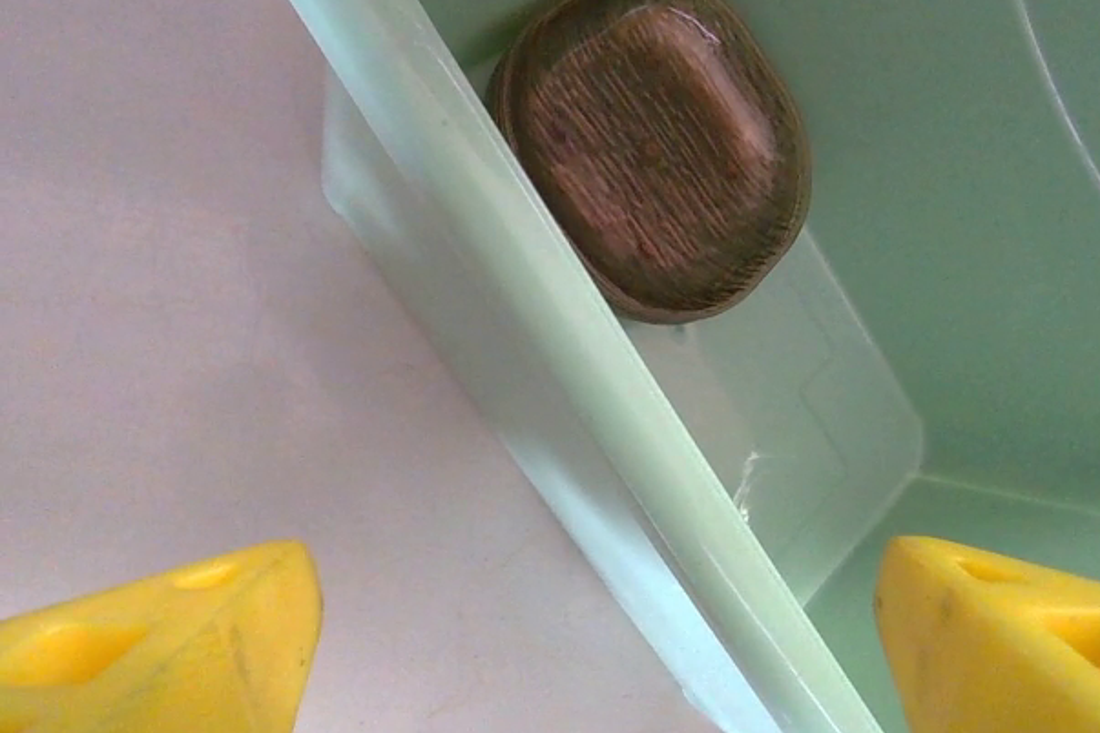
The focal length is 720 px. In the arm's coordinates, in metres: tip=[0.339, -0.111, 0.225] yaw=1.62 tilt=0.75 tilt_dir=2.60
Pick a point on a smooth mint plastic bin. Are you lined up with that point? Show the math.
Smooth mint plastic bin: pixel (945, 365)
Spot straight below the gripper: (354, 475)
Offset right in the image ≈ 0.290 m
Offset up in the image ≈ 0.045 m
Image right, in the arm's axes = (cos(yaw), sin(yaw)) = (cos(1.62), sin(1.62)) = (-0.049, 0.999)
Image up, in the arm's axes = (-sin(yaw), cos(yaw)) = (-0.999, -0.049)
Move = offset right × image right + offset up × image up = 0.290 × (-0.049, 0.999) + 0.045 × (-0.999, -0.049) = (-0.059, 0.288) m
Target = tip + move = (0.339, -0.111) + (-0.059, 0.288) = (0.280, 0.177) m
Length of the move = √((-0.059)² + 0.288²) = 0.294 m
Lined up (within 0.02 m)? 0.294 ≥ 0.02, so no
